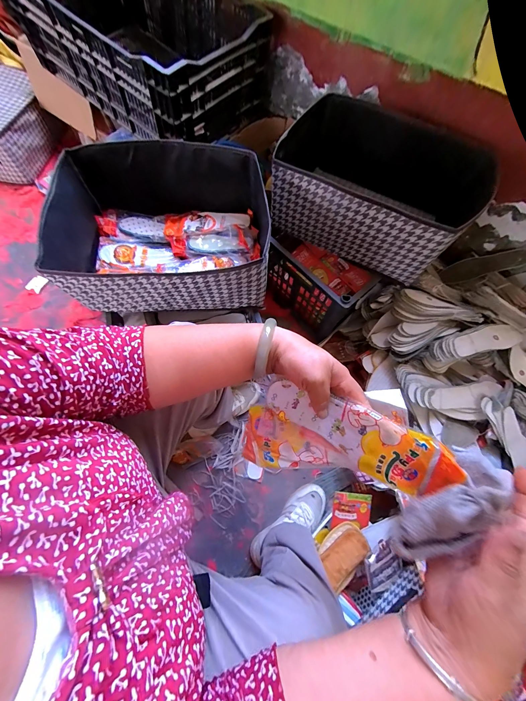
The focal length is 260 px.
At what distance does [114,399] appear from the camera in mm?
284

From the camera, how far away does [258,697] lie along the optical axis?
0.22 m

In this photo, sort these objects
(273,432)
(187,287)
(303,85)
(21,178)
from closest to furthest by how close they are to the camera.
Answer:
(273,432), (187,287), (303,85), (21,178)

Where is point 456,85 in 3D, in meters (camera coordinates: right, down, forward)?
(0.461, -0.630, 0.616)

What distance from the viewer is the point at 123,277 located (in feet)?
1.46

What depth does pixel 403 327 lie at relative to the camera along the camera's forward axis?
0.72 m

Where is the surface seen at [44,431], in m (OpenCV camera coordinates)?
(-0.178, 0.066, 0.211)

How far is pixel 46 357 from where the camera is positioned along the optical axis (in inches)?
8.64

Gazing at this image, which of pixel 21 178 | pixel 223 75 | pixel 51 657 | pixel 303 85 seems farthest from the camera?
pixel 21 178

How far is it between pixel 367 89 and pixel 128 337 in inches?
36.42

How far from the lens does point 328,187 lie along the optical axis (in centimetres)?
54.3

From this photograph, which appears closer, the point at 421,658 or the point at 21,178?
the point at 421,658

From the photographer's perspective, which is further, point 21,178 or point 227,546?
point 21,178

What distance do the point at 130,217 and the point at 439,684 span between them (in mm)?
898

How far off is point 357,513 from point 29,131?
1932mm

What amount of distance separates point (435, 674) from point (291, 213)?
2.411ft

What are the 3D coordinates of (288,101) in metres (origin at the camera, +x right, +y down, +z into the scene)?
(0.084, -0.813, 0.846)

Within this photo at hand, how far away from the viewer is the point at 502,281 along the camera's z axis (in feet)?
2.62

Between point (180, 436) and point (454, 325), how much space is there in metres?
0.78

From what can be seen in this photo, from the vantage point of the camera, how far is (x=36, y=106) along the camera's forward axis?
1125mm

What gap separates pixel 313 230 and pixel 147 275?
42.1 centimetres

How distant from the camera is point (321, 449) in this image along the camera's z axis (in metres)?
0.32

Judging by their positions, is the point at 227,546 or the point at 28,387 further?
the point at 227,546
